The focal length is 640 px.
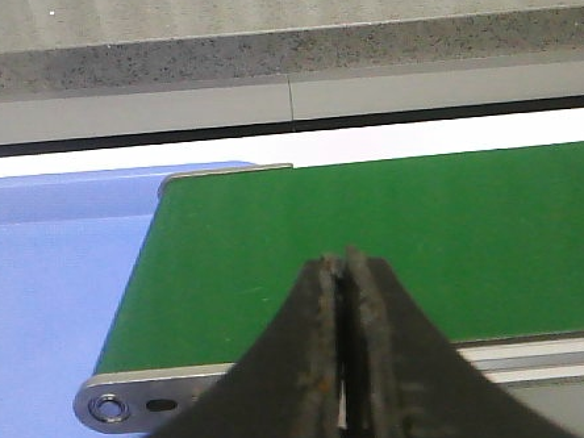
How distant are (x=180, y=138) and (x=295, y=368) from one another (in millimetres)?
516

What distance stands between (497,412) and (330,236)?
0.819 feet

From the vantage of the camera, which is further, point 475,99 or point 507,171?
point 475,99

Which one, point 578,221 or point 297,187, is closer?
point 578,221

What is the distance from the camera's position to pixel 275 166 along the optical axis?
0.382 meters

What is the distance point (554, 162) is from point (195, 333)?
0.216m

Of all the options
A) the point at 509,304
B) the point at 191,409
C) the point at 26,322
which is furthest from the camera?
the point at 26,322

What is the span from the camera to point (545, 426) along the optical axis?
0.068 m

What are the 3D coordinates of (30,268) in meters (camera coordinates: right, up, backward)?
(-0.167, -0.031, -0.436)

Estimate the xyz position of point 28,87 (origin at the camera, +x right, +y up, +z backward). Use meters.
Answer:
(-0.218, 0.110, -0.549)

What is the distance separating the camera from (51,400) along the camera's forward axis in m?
0.341

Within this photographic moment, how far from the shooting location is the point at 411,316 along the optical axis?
0.307ft

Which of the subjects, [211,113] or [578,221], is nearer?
[578,221]

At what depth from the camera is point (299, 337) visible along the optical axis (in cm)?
9.0

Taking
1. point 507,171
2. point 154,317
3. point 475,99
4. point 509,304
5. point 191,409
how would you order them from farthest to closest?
point 475,99
point 507,171
point 154,317
point 509,304
point 191,409

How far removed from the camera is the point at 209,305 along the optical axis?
11.37 inches

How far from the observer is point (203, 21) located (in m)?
0.557

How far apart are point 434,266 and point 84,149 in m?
0.392

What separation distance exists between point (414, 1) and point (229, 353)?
398 mm

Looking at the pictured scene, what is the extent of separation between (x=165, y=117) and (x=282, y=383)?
0.513m

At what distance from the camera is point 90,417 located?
264 mm

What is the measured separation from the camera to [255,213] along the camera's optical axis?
34.4cm

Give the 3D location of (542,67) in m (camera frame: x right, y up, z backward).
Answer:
(0.215, 0.129, -0.534)
